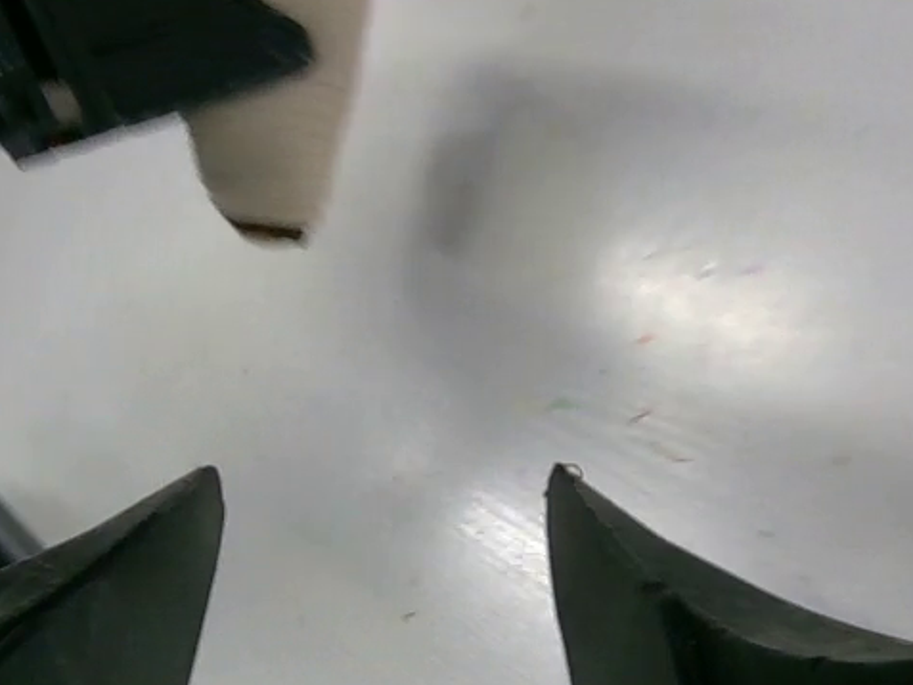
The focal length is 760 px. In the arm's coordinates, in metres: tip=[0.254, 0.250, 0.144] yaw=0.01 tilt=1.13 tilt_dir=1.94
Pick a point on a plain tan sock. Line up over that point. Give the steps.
Plain tan sock: pixel (267, 142)
Going straight down, the gripper lands at: (640, 493)
Error right in the picture ≈ -0.086 m
Error up in the picture ≈ 0.115 m
Picture right, in the arm's axes = (cos(yaw), sin(yaw)) = (cos(0.01), sin(0.01)) = (1.000, 0.010)
Picture up, in the arm's axes = (-sin(yaw), cos(yaw)) = (-0.010, 1.000)
Move = error right × picture right + error up × picture up = -0.086 × (1.000, 0.010) + 0.115 × (-0.010, 1.000) = (-0.087, 0.114) m
New position = tip + move = (0.254, 0.250) + (-0.087, 0.114) = (0.167, 0.364) m
Distance to move = √((-0.087)² + 0.114²) = 0.143 m
Lined up already (within 0.02 m)? 0.143 ≥ 0.02, so no
